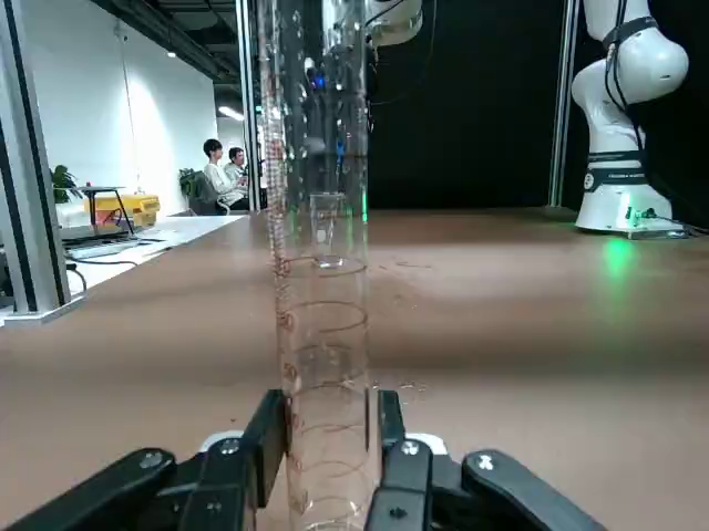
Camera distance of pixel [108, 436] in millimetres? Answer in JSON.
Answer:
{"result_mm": 269}
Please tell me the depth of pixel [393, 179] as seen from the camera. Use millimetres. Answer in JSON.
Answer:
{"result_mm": 1677}
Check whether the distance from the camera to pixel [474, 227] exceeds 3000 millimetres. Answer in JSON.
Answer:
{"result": false}
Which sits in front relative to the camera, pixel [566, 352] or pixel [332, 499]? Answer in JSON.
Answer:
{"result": "pixel [332, 499]"}
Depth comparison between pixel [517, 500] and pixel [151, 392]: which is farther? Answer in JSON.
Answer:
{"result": "pixel [151, 392]"}
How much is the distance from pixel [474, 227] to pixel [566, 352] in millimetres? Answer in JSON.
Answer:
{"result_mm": 806}
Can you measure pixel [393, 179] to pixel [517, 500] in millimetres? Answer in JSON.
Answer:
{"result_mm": 1644}
